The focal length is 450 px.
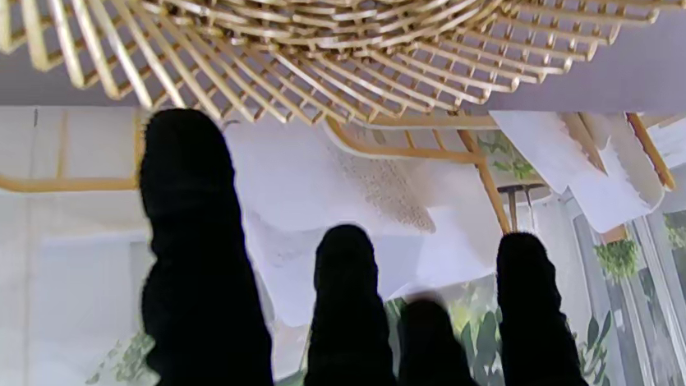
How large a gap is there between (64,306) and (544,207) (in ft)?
1.744

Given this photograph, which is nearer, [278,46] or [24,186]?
[278,46]

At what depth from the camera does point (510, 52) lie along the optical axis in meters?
0.221

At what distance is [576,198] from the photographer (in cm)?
61.5

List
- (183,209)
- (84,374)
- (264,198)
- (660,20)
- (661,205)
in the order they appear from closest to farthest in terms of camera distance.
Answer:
1. (183,209)
2. (660,20)
3. (84,374)
4. (264,198)
5. (661,205)

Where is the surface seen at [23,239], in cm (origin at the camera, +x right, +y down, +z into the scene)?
(-23.9, 3.4, 38.6)

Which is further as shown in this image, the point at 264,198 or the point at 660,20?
the point at 264,198

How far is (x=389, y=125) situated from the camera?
51.8cm

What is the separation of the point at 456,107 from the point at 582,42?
0.259ft

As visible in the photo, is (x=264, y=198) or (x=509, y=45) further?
(x=264, y=198)

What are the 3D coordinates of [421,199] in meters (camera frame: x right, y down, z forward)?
(0.092, 0.008, 0.511)

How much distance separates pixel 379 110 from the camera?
0.258 meters

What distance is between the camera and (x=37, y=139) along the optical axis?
409 millimetres

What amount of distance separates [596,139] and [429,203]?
369 mm

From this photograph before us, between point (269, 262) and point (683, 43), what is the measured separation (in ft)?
1.433

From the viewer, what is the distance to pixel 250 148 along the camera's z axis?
45.5 centimetres

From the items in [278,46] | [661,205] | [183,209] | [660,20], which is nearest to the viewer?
[183,209]

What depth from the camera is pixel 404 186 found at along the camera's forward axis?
506 millimetres

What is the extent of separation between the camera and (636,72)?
43.2 centimetres

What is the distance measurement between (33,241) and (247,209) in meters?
0.158

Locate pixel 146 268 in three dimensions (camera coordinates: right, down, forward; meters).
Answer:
(-0.158, 0.061, 0.405)

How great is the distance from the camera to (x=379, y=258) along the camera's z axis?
0.479 m

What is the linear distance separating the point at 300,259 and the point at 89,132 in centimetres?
21.1
